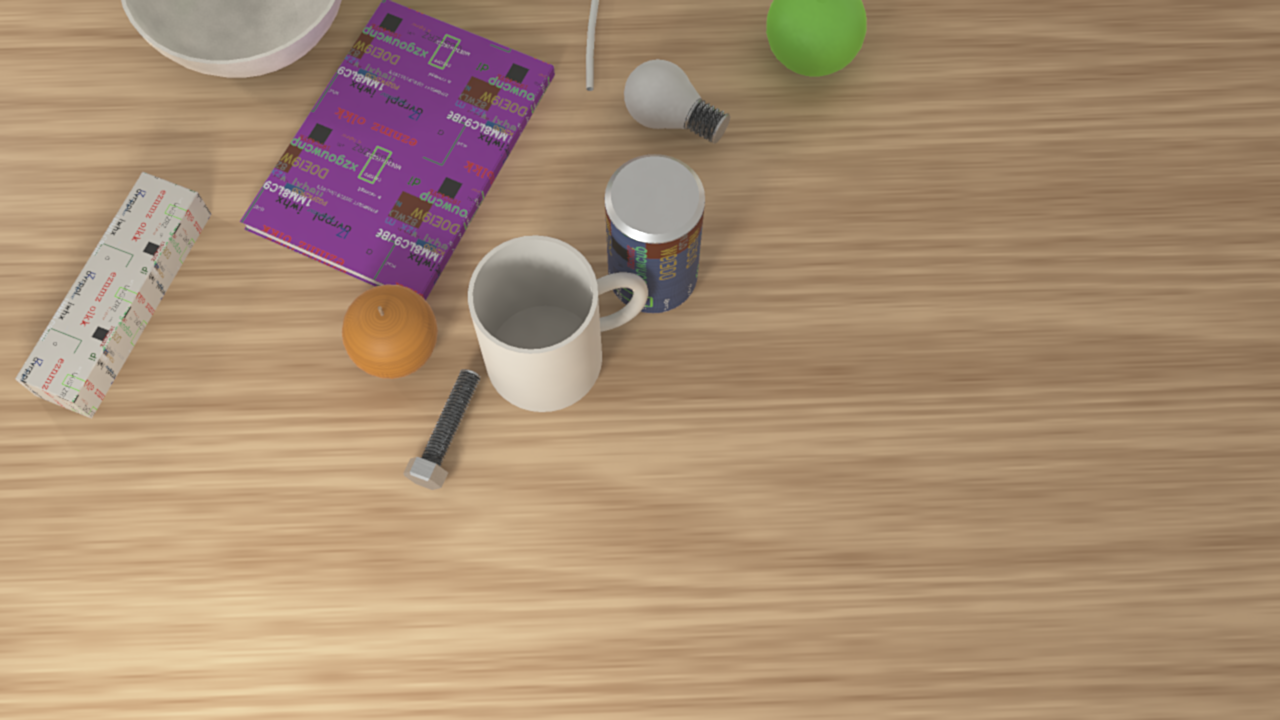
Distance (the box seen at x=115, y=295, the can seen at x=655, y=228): 39 centimetres.
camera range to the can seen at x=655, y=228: 86 centimetres.
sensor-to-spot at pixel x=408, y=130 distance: 102 centimetres.
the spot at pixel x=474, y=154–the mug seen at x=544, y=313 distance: 14 centimetres.
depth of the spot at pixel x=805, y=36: 99 centimetres.
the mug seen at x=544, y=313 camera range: 97 centimetres.
